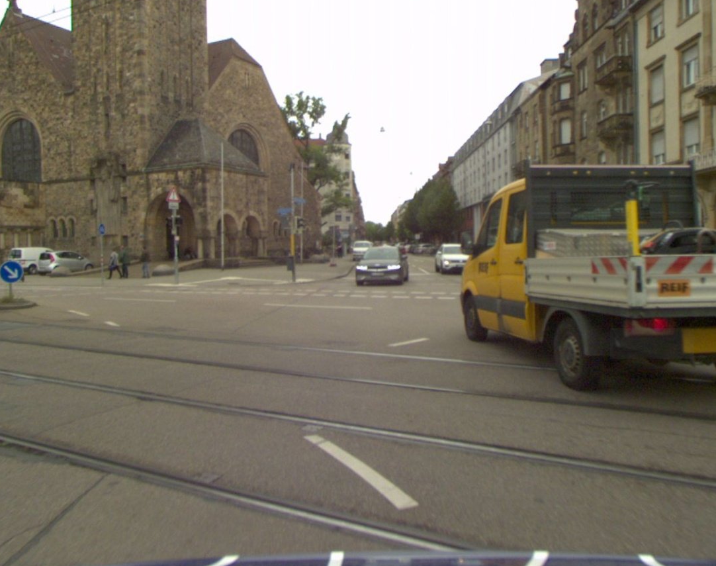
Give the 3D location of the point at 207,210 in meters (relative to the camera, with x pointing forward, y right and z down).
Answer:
(38.39, -9.79, -4.75)

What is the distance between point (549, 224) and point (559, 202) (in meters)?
0.26

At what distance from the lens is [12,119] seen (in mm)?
46962

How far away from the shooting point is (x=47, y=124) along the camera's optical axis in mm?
44560

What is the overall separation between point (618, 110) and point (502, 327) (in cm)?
3457

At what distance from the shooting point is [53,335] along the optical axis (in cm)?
1118

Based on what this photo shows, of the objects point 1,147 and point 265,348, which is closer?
point 265,348

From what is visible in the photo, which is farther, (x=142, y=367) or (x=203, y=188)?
(x=203, y=188)

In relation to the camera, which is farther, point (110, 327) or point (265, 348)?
point (110, 327)

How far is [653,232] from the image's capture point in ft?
22.6

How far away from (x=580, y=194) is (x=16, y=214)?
149 feet

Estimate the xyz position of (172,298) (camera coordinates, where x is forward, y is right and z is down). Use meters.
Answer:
(19.52, -6.10, 0.49)

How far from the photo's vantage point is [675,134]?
3236 centimetres

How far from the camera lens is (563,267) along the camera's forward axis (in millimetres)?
6124

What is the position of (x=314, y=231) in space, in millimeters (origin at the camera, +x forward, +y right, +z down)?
(66780, -4955, -5837)

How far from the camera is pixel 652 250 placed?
6201 millimetres

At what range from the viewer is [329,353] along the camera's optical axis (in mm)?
9147

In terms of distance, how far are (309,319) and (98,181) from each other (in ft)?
115

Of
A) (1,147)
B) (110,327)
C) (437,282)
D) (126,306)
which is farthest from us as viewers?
(1,147)

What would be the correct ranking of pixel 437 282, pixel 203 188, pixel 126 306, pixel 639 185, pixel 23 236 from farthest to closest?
pixel 23 236 > pixel 203 188 > pixel 437 282 > pixel 126 306 > pixel 639 185

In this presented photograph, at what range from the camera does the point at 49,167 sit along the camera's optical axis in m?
44.8

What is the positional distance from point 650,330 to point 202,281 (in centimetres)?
2692

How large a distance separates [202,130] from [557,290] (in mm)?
39134
